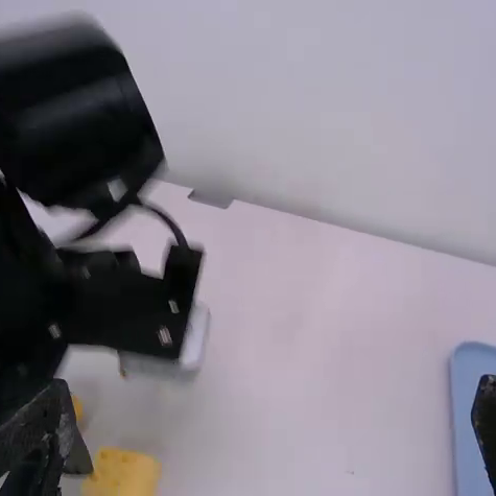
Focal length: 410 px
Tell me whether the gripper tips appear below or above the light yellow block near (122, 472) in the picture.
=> above
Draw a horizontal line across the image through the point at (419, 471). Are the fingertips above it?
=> yes
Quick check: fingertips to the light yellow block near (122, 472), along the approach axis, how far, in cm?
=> ~12.1 cm
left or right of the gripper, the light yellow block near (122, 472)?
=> left
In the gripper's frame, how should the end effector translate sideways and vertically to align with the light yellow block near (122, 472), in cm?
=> 10.8 cm left and 19.7 cm down
